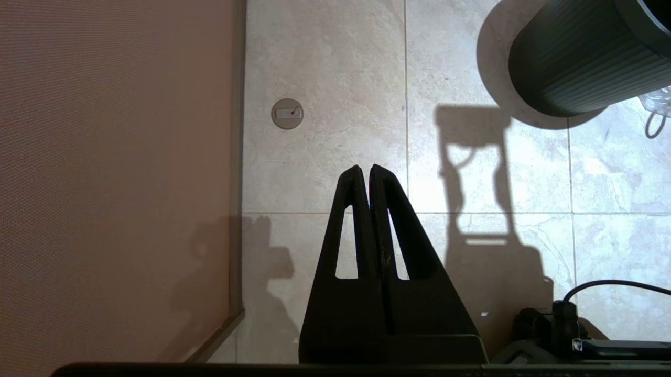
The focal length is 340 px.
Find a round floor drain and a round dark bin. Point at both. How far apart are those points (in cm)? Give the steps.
Round floor drain: pixel (287, 109), depth ~ 63.0 cm
Round dark bin: pixel (590, 50), depth ~ 43.3 cm
Difference across the image ~ 42.0 cm
Depth difference = 63.0 - 43.3 = 19.7 cm
Total distance = sqrt(difference across the image**2 + depth difference**2) = sqrt(42.0**2 + 19.7**2) = 46.4 cm
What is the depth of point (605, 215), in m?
0.613
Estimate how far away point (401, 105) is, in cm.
63.2
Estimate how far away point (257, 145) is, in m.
0.627
